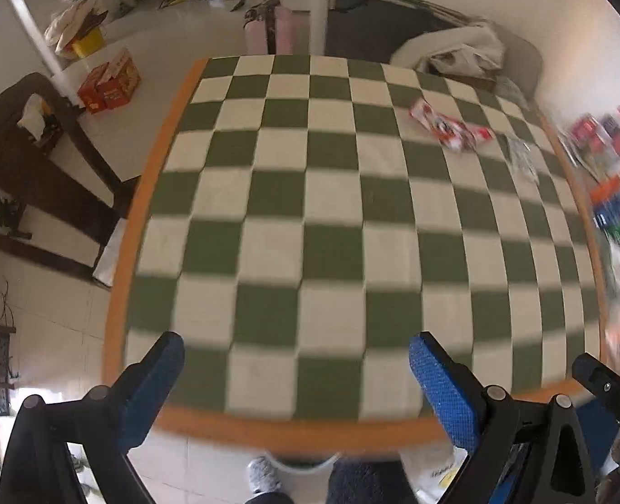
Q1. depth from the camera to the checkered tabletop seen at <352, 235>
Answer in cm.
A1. Approx. 33.9cm.

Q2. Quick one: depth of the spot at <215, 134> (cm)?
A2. Approx. 38.7cm.

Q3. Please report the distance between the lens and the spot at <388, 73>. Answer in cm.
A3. Approx. 46.9cm.

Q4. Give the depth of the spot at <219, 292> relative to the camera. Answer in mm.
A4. Approx. 307mm.

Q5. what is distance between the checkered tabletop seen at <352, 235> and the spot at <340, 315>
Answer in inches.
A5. Approx. 3.9in.

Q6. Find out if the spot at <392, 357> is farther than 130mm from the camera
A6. Yes.

